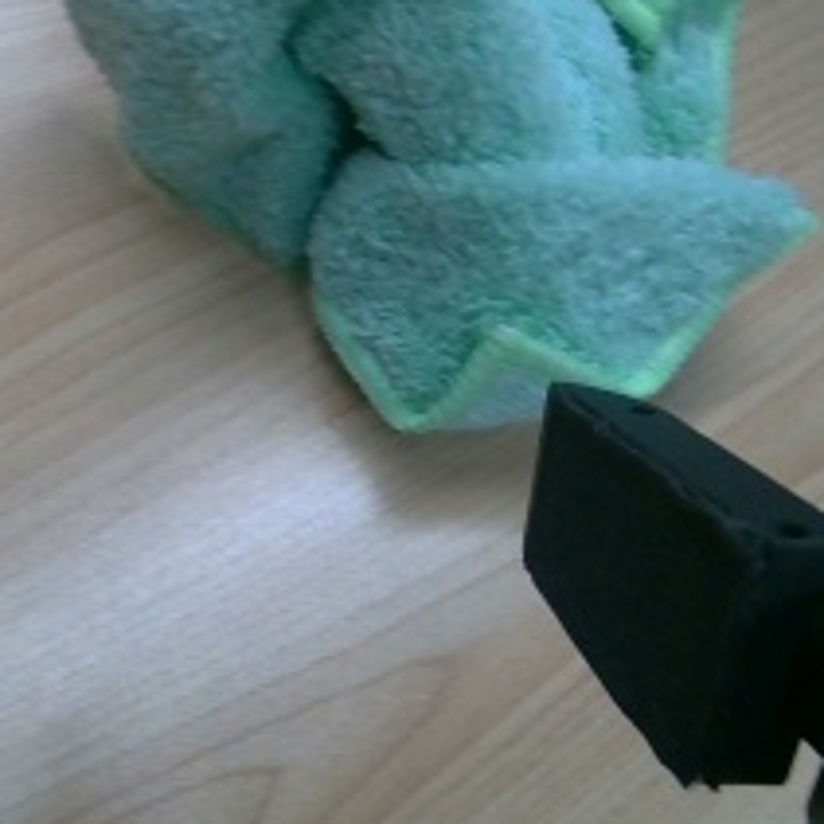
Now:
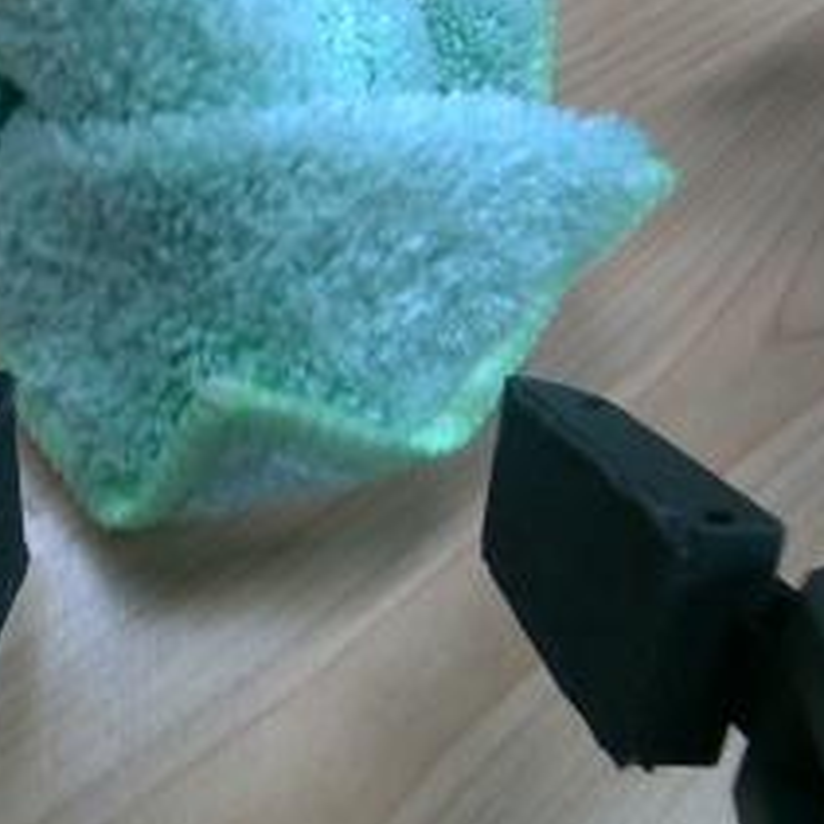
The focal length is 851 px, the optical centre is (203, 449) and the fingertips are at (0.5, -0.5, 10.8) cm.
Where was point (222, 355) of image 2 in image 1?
[501, 316]
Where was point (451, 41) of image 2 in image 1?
[652, 123]
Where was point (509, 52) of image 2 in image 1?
[694, 132]
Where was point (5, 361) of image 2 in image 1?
[331, 319]
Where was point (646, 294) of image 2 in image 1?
[788, 316]
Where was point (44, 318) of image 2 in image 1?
[370, 290]
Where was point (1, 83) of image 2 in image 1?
[352, 137]
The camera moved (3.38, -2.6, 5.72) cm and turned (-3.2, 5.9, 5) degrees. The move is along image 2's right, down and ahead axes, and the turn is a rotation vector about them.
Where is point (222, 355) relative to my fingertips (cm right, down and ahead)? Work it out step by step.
Match in image 1: (501, 316)
Lens distortion: small
With the camera's turn undone = (501, 316) rotated by (3.2, -5.9, -5) degrees = (394, 250)
Shift in x = 394 - 222 = 172 px
Pixels from centre = 394 - 203 = 191 px
Depth = (focal length × move right - pixels from centre × move ahead) / shift = (851 × 3.38 - 191 × 5.72) / 172 = (2876.38 - 1092.52) / 172 = 1783.86 / 172 = 10.4 cm
Right of the camera = (x - centre x) × depth / focal length = (222 - 203) × 10.4 / 851 = 0.2 cm
Down from the camera = (y - centre y) × depth / focal length = (355 - 449) × 10.4 / 851 = -1.1 cm
Offset = (right, down, depth) - fingertips = (0.2, -1.1, 10.4) - (0.5, -0.5, 10.8) = (-0.3, -0.6, -0.4) cm
Between the fingers? yes
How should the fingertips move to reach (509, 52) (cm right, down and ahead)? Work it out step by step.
Match in image 1: (694, 132)
Lens distortion: too large to triangulate
Depth by eye ≈ 13.3 cm
Right of the camera = (x - centre x) × depth / focal length = (509 - 203) × 13.3 / 851 = 4.8 cm
Down from the camera = (y - centre y) × depth / focal length = (52 - 449) × 13.3 / 851 = -6.2 cm
Offset = (right, down, depth) - fingertips = (4.8, -6.2, 13.3) - (0.5, -0.5, 10.8) = (4.3, -5.7, 2.5) cm
Between the fingers? no
